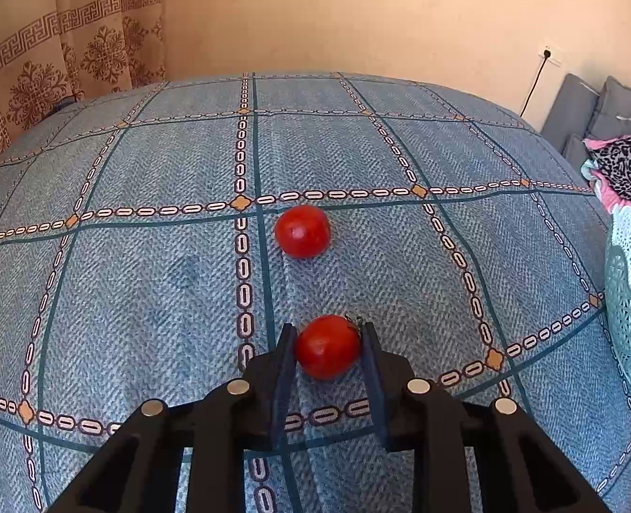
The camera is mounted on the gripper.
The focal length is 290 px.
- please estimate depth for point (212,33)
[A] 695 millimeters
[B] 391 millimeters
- A
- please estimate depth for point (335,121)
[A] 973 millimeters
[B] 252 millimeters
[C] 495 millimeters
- B
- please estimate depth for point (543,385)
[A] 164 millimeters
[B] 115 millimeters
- B
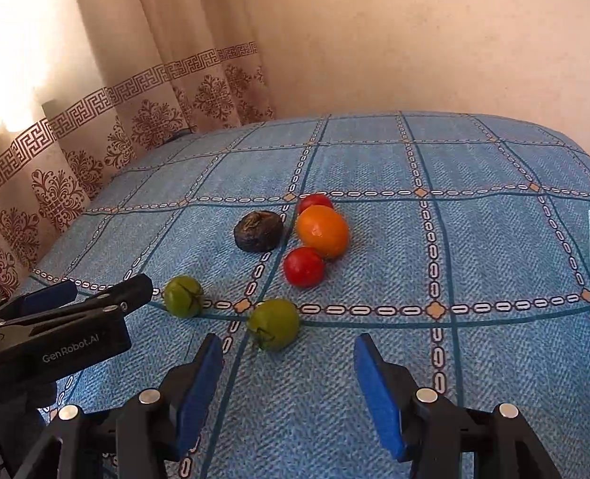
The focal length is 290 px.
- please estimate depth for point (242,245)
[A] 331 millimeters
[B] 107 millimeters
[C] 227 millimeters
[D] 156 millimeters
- C
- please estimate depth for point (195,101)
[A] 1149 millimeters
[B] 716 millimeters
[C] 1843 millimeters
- B
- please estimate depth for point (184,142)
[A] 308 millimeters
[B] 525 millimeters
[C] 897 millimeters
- B
